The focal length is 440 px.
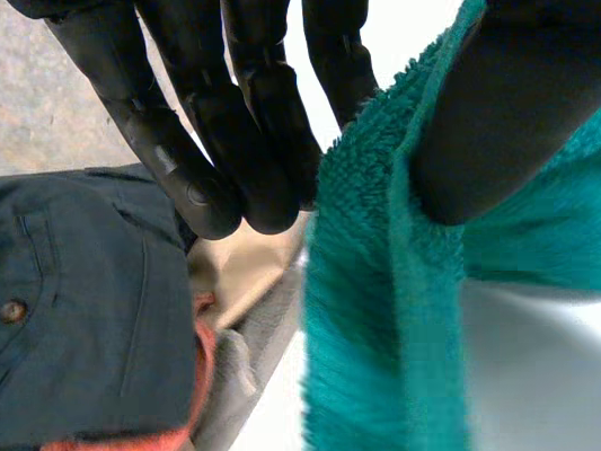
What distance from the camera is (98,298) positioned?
24.4cm

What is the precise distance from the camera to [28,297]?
0.802 ft

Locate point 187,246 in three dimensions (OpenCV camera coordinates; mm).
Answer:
(-104, 19, 412)

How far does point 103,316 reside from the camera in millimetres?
241

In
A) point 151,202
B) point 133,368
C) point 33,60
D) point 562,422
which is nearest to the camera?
point 562,422

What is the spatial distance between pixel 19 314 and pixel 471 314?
235 mm

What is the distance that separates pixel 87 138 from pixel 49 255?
1.345 feet

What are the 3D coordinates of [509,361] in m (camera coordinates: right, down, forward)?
(0.091, 0.059, 0.187)

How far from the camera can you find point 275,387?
273 millimetres

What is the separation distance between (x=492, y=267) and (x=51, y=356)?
0.226 meters

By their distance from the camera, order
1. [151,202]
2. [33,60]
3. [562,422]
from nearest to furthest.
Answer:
[562,422] < [151,202] < [33,60]

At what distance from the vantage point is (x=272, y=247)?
1.041 feet

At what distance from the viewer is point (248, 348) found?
29.9cm

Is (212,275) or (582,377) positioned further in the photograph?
(212,275)

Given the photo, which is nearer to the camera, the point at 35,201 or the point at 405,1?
the point at 35,201

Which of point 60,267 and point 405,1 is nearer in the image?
point 60,267

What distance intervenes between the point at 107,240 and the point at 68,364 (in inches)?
2.77

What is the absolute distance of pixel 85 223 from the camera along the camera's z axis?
0.861ft

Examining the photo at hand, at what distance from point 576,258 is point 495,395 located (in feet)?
0.221

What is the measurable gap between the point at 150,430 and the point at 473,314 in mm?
178

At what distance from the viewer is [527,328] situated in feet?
0.622

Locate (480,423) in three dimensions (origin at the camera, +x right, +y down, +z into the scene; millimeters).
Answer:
(76, 83, 180)

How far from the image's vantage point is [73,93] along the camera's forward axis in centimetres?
59.0
